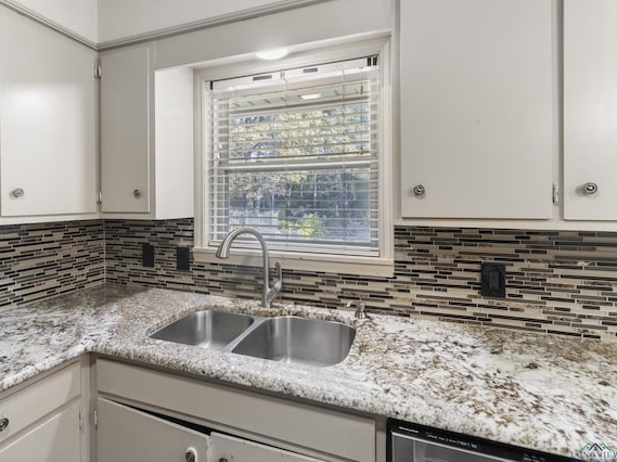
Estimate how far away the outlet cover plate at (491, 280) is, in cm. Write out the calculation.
Endpoints: (493, 262), (493, 297)
True span ≈ 13.1 cm
Span in pixels = 297 - 262 = 35 px
Focal length ≈ 360 px
Distance = focal length * true span / span in pixels = 360 * 13.1 / 35 = 134.7 cm
